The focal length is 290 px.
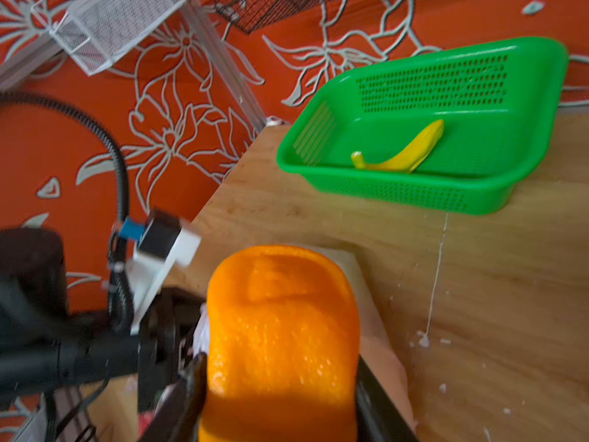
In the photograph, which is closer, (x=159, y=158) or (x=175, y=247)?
(x=175, y=247)

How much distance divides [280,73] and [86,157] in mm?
466

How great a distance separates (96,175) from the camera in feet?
1.912

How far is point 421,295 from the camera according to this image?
37.3 cm

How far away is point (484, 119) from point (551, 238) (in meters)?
0.212

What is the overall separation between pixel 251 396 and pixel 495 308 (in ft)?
1.109

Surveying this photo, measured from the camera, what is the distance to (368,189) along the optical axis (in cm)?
45.2

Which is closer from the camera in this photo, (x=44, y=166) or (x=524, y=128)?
(x=524, y=128)

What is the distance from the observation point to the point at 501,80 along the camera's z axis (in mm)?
439

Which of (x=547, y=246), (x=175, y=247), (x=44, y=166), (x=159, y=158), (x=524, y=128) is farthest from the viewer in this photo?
(x=159, y=158)

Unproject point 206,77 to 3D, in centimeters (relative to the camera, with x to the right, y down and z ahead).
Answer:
(-23.2, -35.4, 72.9)

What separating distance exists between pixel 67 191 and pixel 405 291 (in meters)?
0.629

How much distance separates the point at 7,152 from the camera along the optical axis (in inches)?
18.69

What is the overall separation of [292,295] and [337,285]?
0.015 m

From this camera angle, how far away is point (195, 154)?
743 mm

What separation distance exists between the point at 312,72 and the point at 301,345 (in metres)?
0.657

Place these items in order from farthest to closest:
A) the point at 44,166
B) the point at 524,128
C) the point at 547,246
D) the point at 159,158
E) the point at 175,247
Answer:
1. the point at 159,158
2. the point at 44,166
3. the point at 524,128
4. the point at 547,246
5. the point at 175,247

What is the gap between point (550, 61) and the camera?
36.9 cm

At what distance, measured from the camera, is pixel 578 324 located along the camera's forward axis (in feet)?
0.971

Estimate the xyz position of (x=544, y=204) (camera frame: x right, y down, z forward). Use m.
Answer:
(0.299, -0.020, 0.369)

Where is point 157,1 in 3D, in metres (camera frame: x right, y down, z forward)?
(-0.255, -0.382, 0.499)

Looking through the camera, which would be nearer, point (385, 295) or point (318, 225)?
point (385, 295)

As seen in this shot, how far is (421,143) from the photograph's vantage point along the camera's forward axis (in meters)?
0.460
